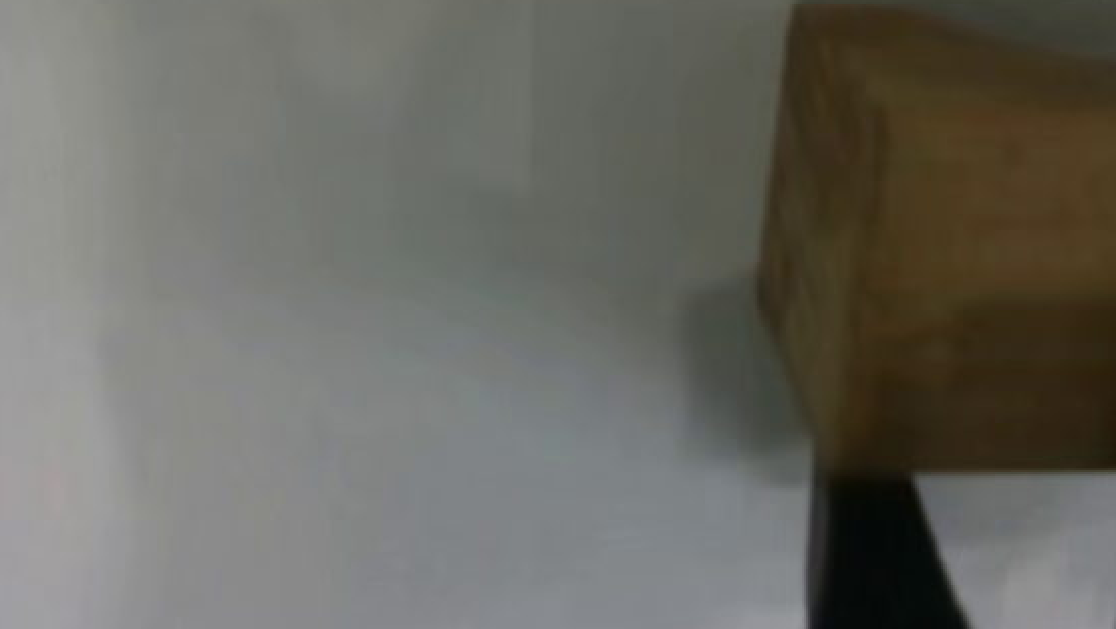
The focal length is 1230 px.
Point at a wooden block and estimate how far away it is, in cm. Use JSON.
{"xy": [992, 208], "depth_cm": 9.5}
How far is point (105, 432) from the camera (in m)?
0.127
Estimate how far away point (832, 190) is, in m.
0.104
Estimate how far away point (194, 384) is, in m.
0.126
